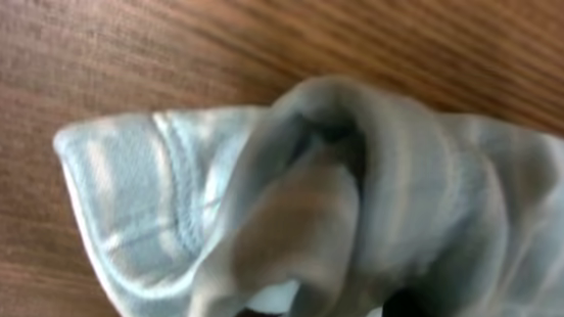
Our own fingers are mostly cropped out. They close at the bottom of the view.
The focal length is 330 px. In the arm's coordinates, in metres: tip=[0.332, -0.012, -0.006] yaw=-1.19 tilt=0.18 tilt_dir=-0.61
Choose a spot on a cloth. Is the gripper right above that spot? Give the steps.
Cloth: pixel (303, 205)
Spot straight below the gripper: (300, 302)
Error right in the image ≈ -0.001 m
Error up in the image ≈ 0.036 m
Image right, in the arm's axes = (cos(yaw), sin(yaw)) = (cos(-1.19), sin(-1.19)) = (0.372, -0.928)
Image up, in the arm's axes = (-sin(yaw), cos(yaw)) = (0.928, 0.372)
Move = error right * image right + error up * image up = -0.001 * (0.372, -0.928) + 0.036 * (0.928, 0.372) = (0.033, 0.014) m
Target = tip + move = (0.332, -0.012) + (0.033, 0.014) = (0.365, 0.002) m
Distance to move = sqrt(0.033^2 + 0.014^2) = 0.036 m
Lined up (within 0.02 m)? 0.036 >= 0.02, so no
